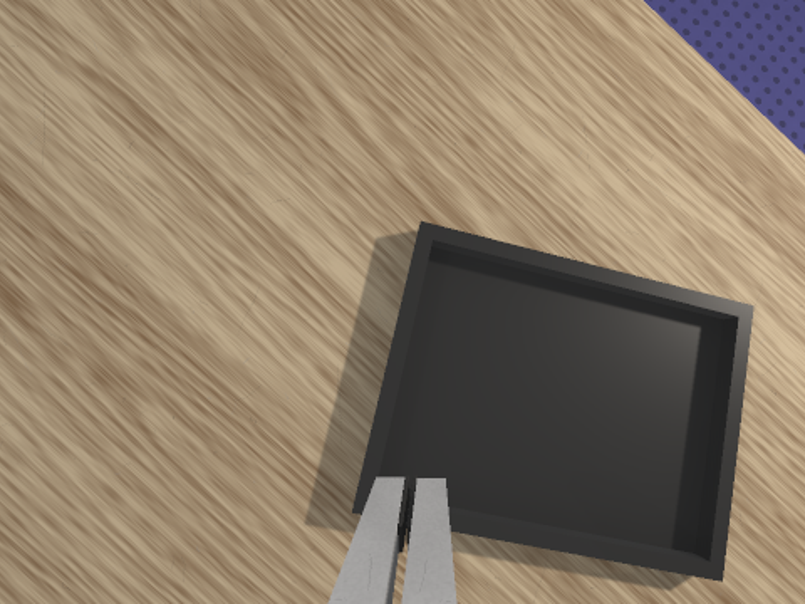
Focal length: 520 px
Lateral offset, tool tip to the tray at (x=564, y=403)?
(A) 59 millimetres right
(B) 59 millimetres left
(A)
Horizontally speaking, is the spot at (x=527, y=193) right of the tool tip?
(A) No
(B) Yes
(B)
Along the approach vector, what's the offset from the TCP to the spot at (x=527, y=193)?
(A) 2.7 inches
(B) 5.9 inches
(B)
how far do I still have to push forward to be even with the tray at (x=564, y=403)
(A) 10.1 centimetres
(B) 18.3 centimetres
(A)
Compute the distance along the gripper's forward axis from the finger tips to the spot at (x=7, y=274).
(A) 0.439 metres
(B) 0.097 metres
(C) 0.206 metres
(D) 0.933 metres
(B)
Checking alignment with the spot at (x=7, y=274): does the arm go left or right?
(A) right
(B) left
(B)
